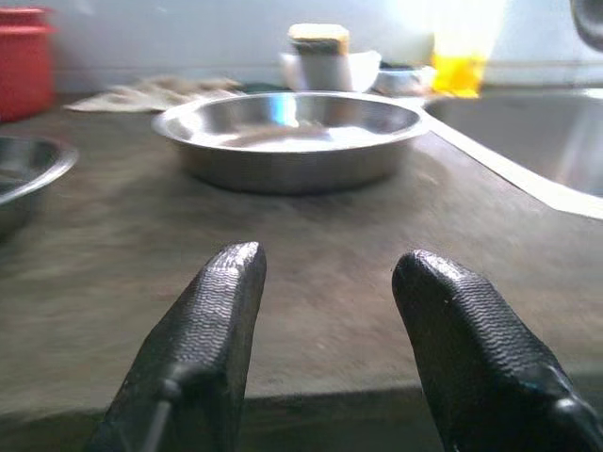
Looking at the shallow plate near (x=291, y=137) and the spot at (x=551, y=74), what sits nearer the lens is the shallow plate near (x=291, y=137).
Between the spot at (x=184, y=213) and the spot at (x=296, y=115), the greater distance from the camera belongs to the spot at (x=296, y=115).
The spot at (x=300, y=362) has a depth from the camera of 0.113 m.
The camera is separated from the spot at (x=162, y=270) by 0.156 m.
